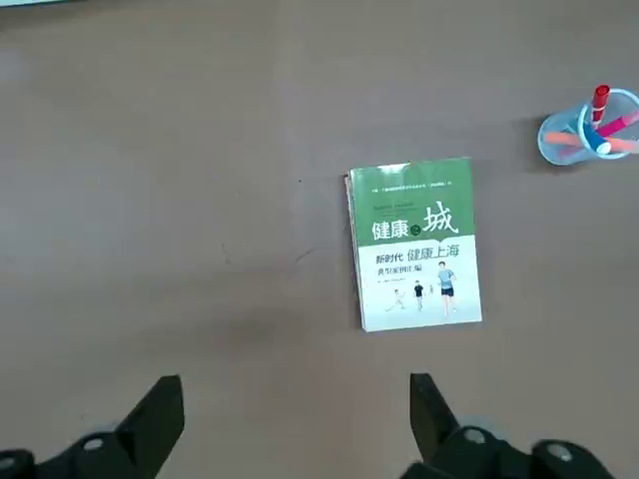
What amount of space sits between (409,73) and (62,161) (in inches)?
21.65

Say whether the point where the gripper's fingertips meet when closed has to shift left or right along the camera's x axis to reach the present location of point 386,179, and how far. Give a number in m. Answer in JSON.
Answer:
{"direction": "right", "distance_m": 0.103}

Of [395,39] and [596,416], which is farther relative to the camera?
[596,416]

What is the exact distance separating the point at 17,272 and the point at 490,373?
76.6 centimetres

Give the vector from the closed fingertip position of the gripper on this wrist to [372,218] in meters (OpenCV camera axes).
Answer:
(0.083, -0.088, 0.401)

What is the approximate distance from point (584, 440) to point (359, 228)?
0.511m

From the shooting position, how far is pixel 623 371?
24.33 inches

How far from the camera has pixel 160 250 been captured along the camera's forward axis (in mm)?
601

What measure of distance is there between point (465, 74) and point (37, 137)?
2.176ft

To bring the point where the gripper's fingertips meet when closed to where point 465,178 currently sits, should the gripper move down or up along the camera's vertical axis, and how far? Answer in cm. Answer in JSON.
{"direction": "up", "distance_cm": 14.5}

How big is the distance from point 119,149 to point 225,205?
183 millimetres

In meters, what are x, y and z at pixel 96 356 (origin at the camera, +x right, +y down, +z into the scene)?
(-0.358, 0.184, 0.611)

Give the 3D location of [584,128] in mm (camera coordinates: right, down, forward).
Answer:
(355, -152, 515)

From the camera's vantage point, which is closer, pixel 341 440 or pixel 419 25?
pixel 419 25

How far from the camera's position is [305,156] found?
0.593m

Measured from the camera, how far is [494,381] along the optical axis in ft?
2.025

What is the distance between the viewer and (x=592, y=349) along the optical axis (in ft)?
2.019

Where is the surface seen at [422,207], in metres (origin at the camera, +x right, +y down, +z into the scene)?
(0.147, -0.049, 0.557)

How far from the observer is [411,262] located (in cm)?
56.3

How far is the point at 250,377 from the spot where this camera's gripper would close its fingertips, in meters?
0.498

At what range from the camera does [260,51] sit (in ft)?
1.912

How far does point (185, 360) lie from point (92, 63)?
1.575ft

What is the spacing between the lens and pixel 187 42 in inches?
22.88

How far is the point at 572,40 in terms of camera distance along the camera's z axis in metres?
0.585
